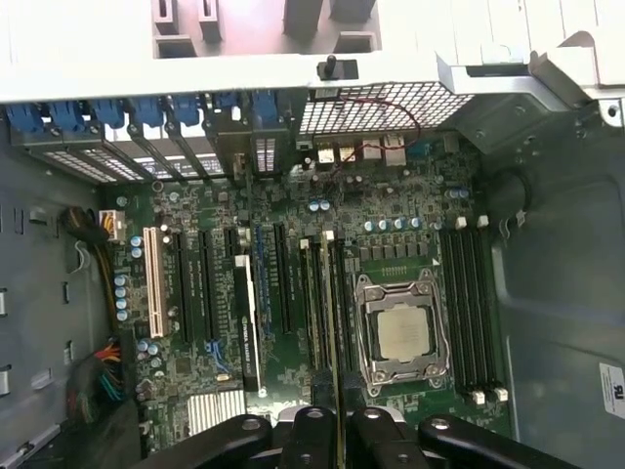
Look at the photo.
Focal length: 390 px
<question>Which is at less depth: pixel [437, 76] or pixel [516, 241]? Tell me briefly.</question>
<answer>Pixel [437, 76], it seems.</answer>
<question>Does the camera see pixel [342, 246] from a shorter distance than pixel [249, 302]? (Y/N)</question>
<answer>N</answer>
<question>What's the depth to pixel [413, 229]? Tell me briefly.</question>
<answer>13.3 inches.</answer>
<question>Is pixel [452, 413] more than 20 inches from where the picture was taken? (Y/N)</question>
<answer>N</answer>
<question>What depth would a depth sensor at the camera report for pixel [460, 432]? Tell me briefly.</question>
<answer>It's about 3.9 inches away.</answer>
